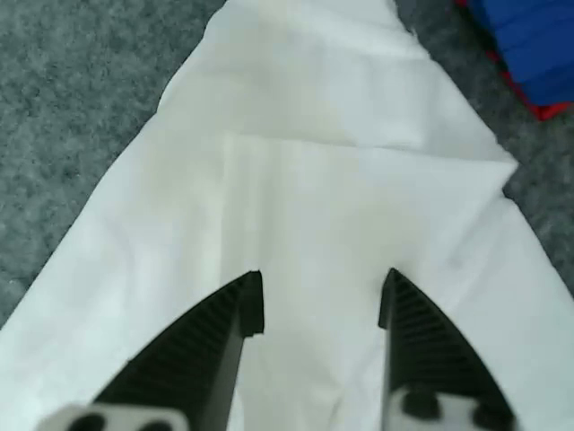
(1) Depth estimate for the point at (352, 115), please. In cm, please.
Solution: I'd estimate 15.2cm.
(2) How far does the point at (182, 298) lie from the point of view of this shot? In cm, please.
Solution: Close to 16.5cm.
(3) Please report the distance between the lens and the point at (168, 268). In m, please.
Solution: The camera is 0.165m from the point at (168, 268).
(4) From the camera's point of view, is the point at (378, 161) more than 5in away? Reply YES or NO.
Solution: YES
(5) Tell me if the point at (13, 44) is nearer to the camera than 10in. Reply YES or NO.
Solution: YES
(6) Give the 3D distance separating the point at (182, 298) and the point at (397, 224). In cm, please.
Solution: Around 9.1cm.
